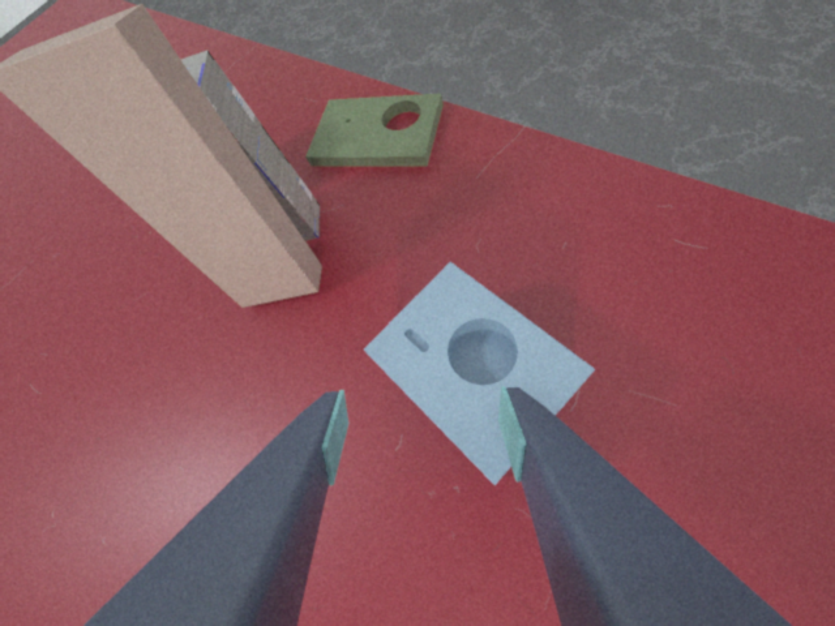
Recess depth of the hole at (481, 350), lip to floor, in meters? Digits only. 0.02
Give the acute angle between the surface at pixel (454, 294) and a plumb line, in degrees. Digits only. 90
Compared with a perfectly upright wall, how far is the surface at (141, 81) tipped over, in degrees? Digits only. 12
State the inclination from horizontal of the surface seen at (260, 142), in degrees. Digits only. 90
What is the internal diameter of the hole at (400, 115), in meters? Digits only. 0.04
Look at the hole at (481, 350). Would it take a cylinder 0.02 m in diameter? Yes
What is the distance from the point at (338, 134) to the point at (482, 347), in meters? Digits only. 0.26
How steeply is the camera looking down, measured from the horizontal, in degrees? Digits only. 64
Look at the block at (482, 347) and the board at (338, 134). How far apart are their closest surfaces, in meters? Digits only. 0.14
